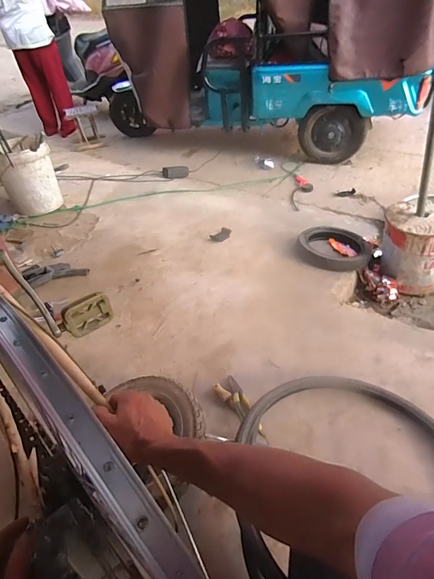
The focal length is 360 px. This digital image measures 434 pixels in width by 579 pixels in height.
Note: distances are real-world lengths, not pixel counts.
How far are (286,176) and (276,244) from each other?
1.094m

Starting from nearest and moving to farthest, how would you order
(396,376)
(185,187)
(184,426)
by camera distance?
1. (184,426)
2. (396,376)
3. (185,187)

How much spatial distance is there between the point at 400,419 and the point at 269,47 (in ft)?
7.982

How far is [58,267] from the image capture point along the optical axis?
166.7cm

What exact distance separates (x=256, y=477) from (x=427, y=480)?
713mm

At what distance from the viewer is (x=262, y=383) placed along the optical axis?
1.133 meters

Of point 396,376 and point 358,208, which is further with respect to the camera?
point 358,208

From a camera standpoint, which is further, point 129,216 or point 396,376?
point 129,216

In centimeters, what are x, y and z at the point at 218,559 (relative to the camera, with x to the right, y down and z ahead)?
(0.4, 59.4, 79.4)

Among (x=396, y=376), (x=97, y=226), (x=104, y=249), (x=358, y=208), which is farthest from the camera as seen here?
(x=358, y=208)

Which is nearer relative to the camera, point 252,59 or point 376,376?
point 376,376

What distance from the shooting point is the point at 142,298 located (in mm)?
1479

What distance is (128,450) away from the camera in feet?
1.502

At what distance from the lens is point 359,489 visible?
1.012 ft

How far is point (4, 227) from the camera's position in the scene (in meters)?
2.046

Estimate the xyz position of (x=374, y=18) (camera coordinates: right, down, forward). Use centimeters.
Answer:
(89.2, -153.2, 203.9)

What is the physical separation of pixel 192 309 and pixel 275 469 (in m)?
1.074

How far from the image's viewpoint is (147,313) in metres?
1.409

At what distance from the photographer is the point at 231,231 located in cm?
196.2

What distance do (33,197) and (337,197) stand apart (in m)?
1.873

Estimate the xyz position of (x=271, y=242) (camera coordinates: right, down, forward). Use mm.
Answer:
(264, -230, 1751)

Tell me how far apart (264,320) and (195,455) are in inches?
36.95

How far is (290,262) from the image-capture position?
161.1 centimetres
